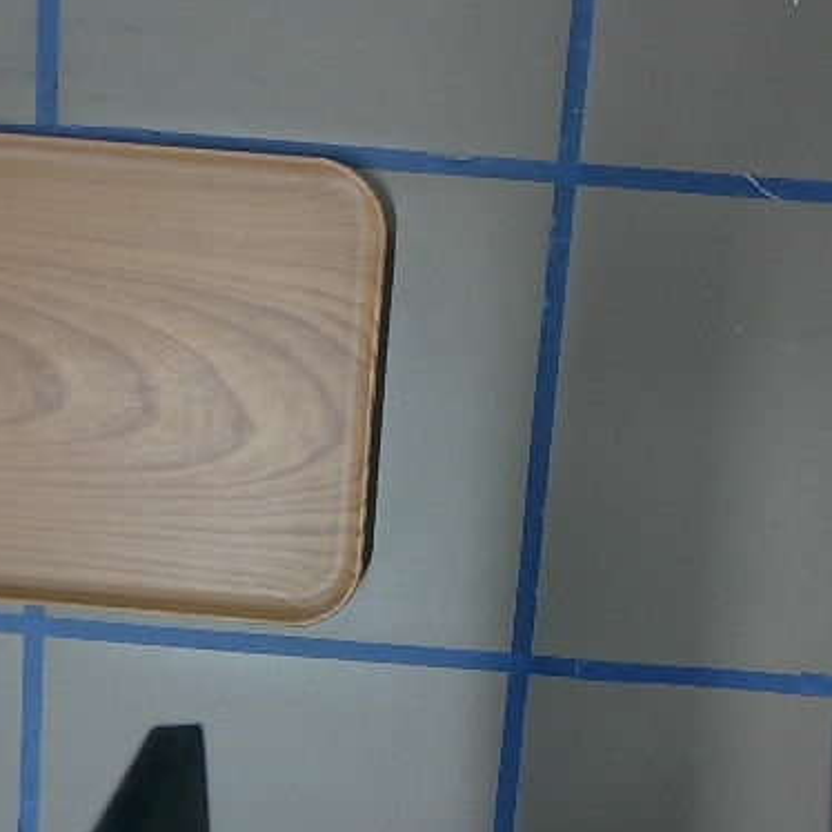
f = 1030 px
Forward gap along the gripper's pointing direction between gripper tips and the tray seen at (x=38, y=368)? Roughly 341 mm ahead of the tips.
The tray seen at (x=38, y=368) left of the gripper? Yes
